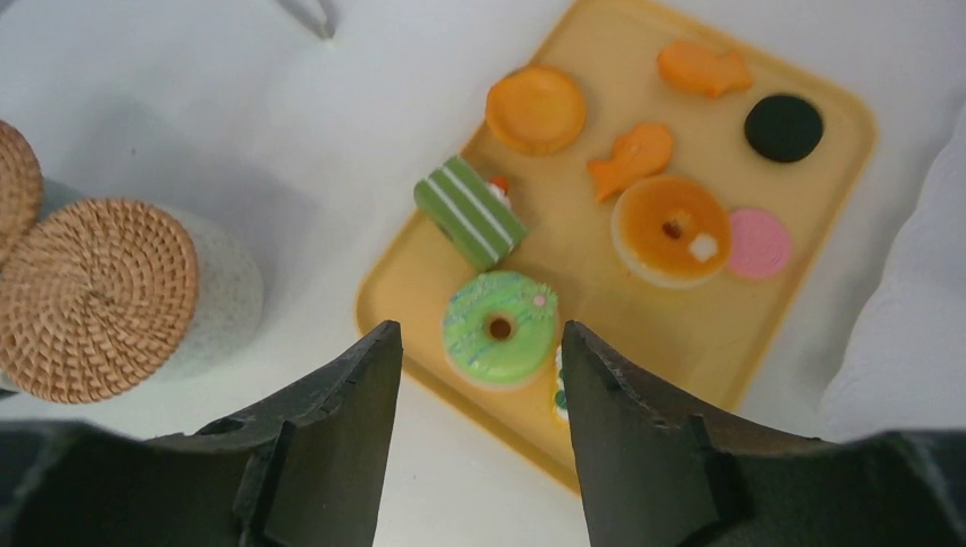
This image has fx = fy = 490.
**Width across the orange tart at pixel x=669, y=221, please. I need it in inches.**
2.6 inches

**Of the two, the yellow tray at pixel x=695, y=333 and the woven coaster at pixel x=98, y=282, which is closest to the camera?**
The woven coaster

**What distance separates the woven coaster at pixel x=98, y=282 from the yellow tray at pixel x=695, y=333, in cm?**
31.4 centimeters

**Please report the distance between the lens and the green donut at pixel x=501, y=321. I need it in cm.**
28.4 centimeters

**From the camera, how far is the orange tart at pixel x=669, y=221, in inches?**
11.3 inches

